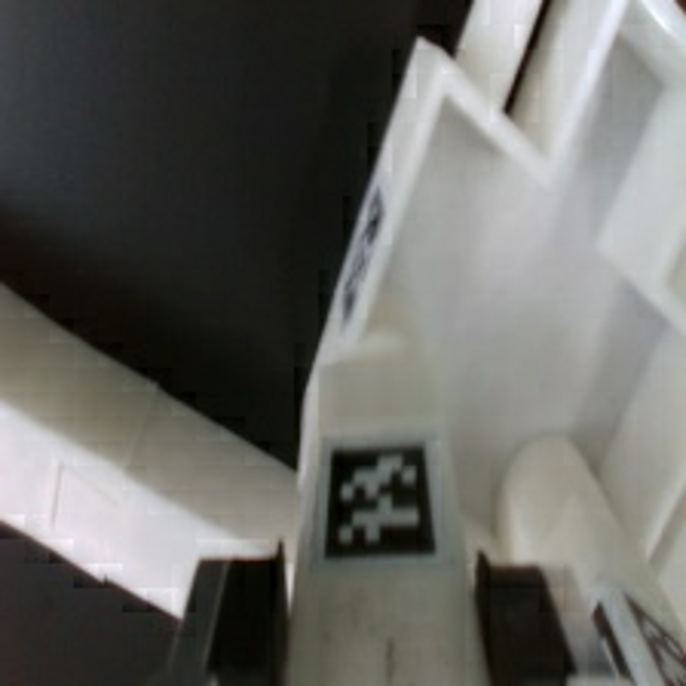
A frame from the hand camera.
Operator: Tell me the distance between the camera and the spot at [316, 35].
[A] 23.8 centimetres
[B] 13.4 centimetres
Robot: [B]
Operator: If I drew a straight line from the spot at [316, 35] to the spot at [13, 142], how long would it be?
[A] 4.7 centimetres
[B] 8.7 centimetres
[C] 30.7 centimetres
[D] 16.4 centimetres
Robot: [B]
Operator: How far is the spot at [378, 249] from me, looking through this camera?
[A] 2.8 centimetres
[B] 5.7 centimetres
[C] 11.9 centimetres
Robot: [C]
Operator: Checking: how far is the spot at [102, 243] from my camera right now?
[A] 14.4 centimetres
[B] 9.2 centimetres
Robot: [A]
Operator: Is it more than 27 centimetres from the camera to the spot at [243, 105]?
[A] Yes
[B] No
Robot: [B]
Operator: Report the point-to-point distance between the spot at [292, 35] and the spot at [568, 436].
[A] 11.4 centimetres
[B] 5.5 centimetres
[C] 2.7 centimetres
[D] 23.7 centimetres
Robot: [A]
Operator: Is the spot at [568, 436] nearer to the camera than the spot at [13, 142], or the other way round?
[A] the spot at [13, 142]
[B] the spot at [568, 436]
Robot: [A]
